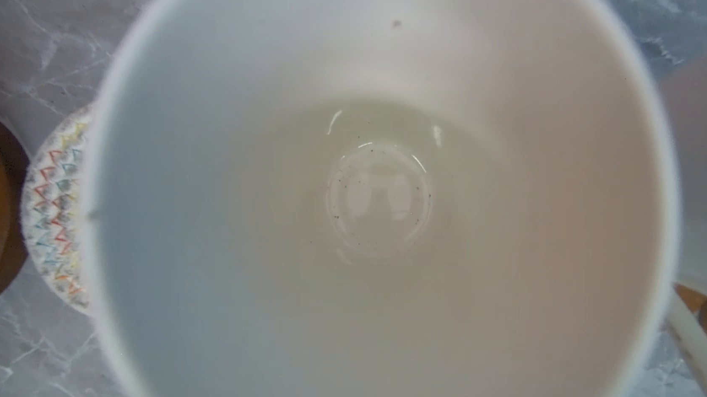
claw alignment to the cup at pixel (473, 333) = 2.4 centimetres to the right, then 2.5 centimetres up
